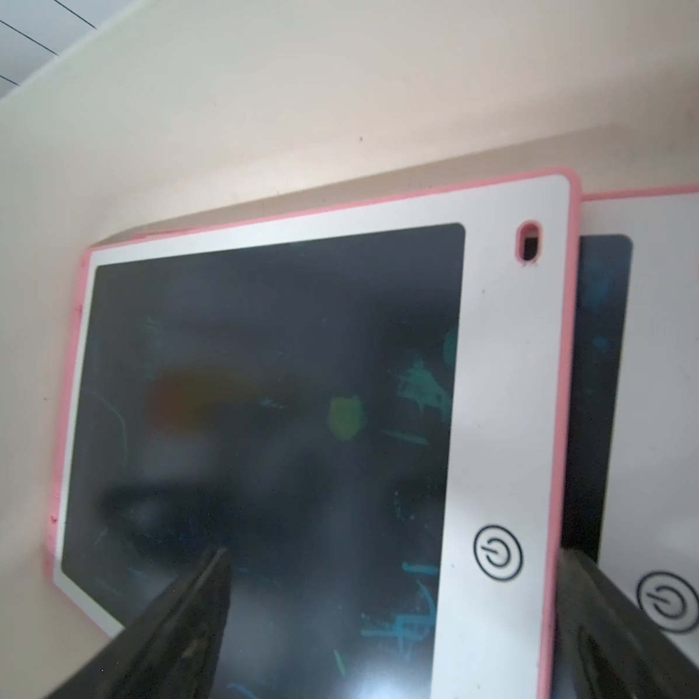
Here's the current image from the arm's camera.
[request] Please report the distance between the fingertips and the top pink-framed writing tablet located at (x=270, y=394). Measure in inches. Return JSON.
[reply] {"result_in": 2.9}
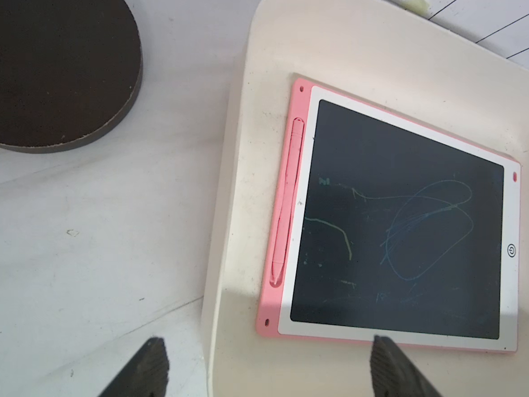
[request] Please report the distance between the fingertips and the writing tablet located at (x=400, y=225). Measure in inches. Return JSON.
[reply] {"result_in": 7.9}
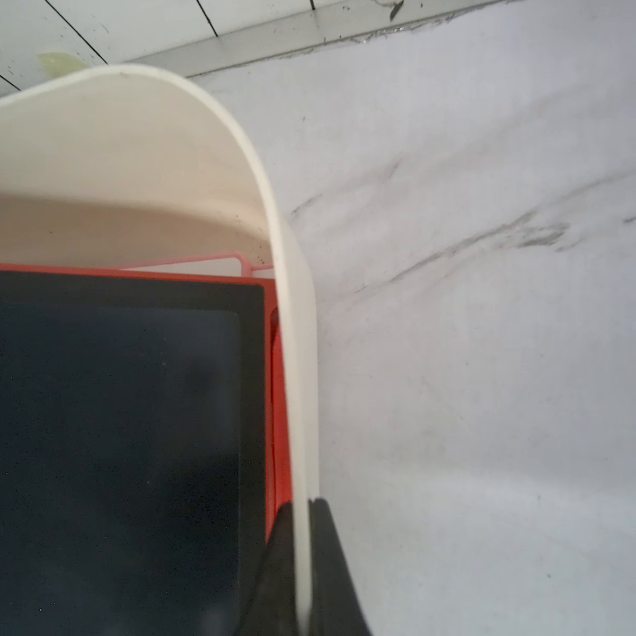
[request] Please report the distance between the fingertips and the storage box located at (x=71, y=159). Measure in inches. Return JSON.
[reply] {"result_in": 4.5}
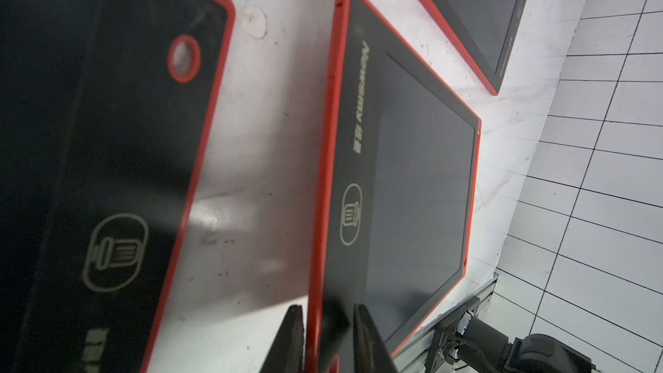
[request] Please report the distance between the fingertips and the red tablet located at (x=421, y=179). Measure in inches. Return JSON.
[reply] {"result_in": 3.8}
